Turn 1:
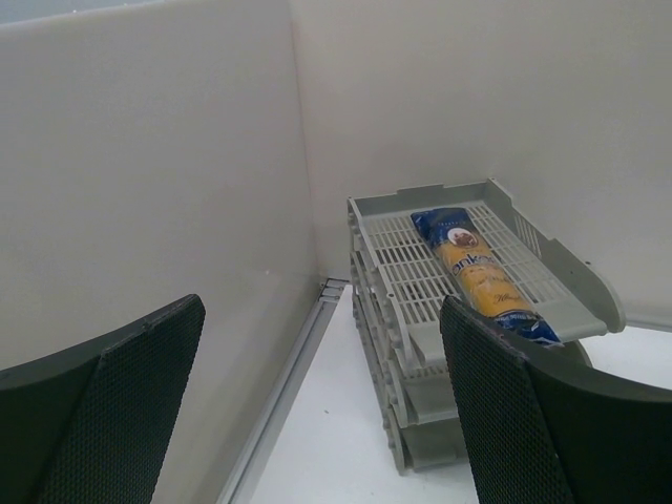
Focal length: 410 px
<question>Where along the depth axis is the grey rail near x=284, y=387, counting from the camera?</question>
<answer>70.2 cm.</answer>
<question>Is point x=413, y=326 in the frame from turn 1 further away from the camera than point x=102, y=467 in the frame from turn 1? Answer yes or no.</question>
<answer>Yes.</answer>
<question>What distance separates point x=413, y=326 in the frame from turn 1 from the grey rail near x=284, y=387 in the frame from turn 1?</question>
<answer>32.1 cm.</answer>
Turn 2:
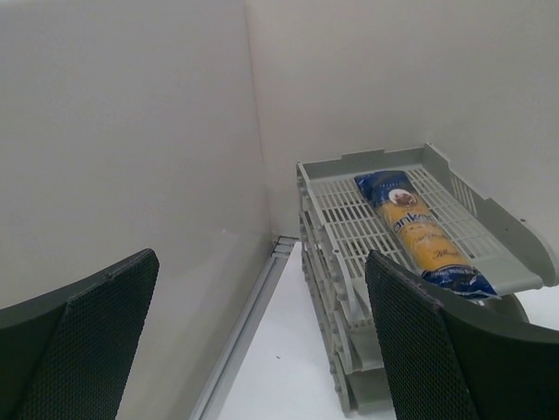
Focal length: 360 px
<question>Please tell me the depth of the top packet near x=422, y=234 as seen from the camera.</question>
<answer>45.8 cm.</answer>
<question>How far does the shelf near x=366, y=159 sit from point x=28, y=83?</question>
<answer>52.2 cm.</answer>
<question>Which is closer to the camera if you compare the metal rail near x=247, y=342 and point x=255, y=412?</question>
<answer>Point x=255, y=412.</answer>
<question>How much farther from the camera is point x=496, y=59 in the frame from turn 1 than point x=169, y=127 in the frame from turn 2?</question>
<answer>13.9 cm.</answer>
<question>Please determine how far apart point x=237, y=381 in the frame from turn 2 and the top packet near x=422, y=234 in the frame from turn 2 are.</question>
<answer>36.9 cm.</answer>
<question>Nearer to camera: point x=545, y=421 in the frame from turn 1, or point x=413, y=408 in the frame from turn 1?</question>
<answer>Point x=545, y=421 in the frame from turn 1.</answer>
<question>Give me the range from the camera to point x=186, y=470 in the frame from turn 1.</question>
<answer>48.8 cm.</answer>
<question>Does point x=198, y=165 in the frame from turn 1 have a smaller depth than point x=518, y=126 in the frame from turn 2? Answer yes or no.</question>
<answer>Yes.</answer>
